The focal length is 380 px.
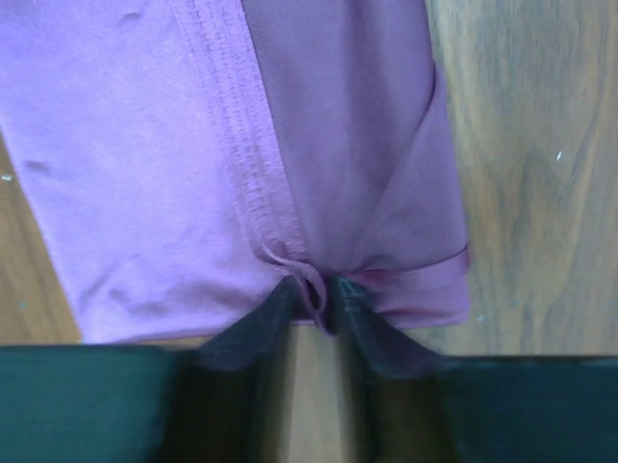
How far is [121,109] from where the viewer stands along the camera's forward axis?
0.477ft

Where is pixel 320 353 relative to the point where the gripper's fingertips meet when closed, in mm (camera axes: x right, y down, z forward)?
(3, 34, 20)

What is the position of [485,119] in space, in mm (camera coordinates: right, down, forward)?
(58, -41, 129)

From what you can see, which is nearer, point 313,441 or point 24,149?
point 24,149

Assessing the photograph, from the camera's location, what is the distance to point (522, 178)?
0.133m

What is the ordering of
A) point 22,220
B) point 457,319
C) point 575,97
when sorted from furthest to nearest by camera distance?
point 22,220
point 457,319
point 575,97

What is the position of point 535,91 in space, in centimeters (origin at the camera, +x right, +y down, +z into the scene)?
(7.2, -4.8, 12.4)

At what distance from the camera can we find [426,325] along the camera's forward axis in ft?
0.475

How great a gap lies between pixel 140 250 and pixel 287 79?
3.70 inches

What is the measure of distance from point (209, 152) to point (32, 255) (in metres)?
0.110

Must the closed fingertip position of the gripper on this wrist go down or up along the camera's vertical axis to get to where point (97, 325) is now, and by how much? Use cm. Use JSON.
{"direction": "down", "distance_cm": 2.1}

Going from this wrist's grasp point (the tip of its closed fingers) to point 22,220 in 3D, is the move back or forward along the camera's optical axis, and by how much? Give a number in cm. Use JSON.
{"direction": "forward", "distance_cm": 2.7}

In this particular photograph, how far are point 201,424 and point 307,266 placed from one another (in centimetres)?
10.9

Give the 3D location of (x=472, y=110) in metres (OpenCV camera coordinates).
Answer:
(0.053, -0.043, 0.129)

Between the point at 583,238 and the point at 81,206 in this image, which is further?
the point at 81,206

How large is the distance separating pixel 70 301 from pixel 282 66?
5.49 inches

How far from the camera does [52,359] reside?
3.4 cm

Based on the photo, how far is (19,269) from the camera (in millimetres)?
186

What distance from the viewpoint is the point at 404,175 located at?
0.129m

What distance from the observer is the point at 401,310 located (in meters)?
0.139

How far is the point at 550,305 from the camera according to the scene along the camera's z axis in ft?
0.474

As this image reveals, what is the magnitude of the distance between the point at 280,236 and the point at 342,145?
0.138ft

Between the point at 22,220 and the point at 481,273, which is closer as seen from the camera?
the point at 481,273

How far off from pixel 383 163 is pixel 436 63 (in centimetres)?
3.7

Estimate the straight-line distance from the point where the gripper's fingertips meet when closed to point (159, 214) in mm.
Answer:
70

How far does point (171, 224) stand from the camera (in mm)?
157

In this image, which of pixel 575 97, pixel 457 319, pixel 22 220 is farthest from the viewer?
pixel 22 220
